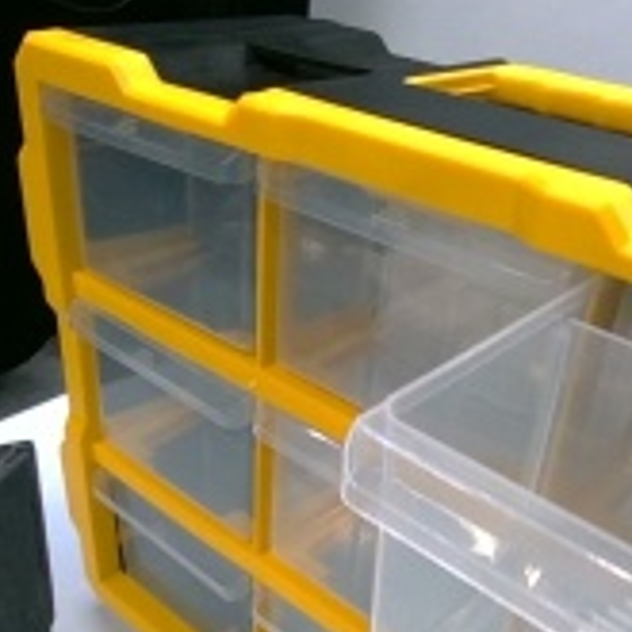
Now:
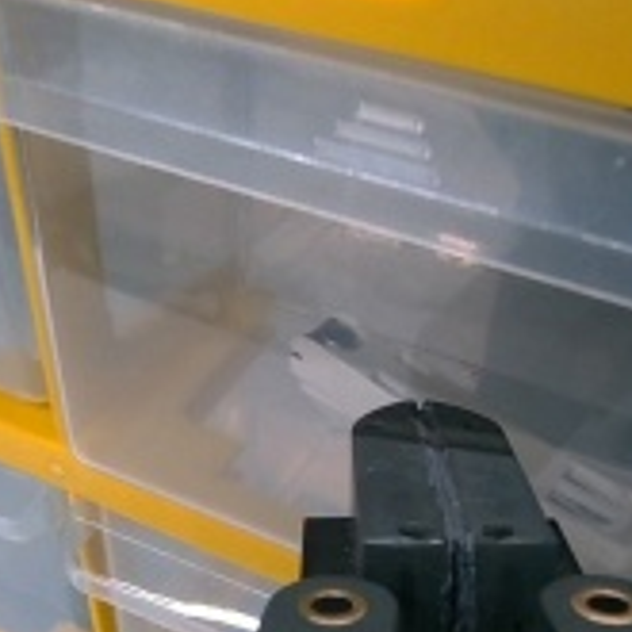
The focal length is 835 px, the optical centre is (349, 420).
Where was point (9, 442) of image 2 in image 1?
hidden
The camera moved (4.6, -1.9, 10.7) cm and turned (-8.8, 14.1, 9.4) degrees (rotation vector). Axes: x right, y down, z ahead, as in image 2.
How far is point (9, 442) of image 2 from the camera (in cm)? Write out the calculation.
Match in image 1: hidden, so can't triangulate
Depth: about 16.0 cm
